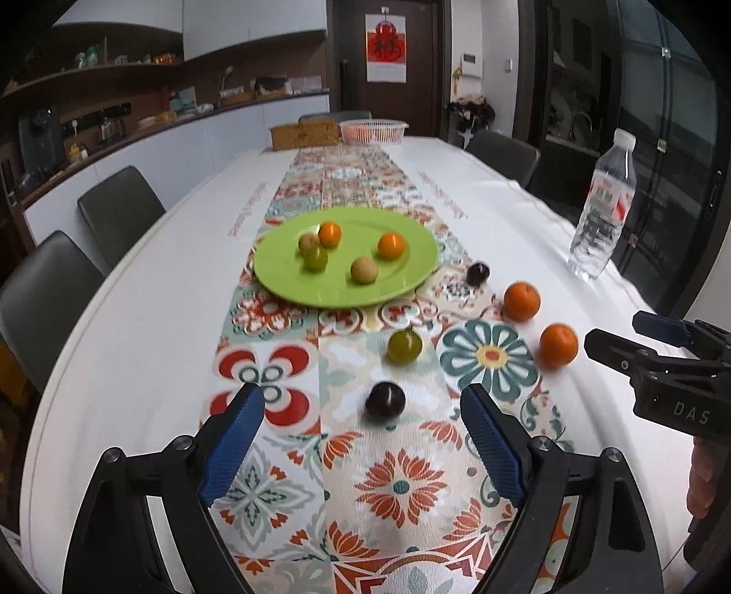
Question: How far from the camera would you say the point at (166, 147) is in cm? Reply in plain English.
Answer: It's about 101.9 cm away.

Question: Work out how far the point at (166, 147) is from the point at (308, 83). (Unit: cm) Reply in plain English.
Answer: Close to 114.3 cm.

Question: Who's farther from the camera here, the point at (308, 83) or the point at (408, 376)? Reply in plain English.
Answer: The farther one is the point at (308, 83).

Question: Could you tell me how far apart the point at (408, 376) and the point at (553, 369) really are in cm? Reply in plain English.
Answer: I'd say 13.8 cm.

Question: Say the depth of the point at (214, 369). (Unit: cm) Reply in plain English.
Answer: I'd say 22.0 cm.

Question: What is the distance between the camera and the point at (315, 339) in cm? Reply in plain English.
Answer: Roughly 24.5 cm.

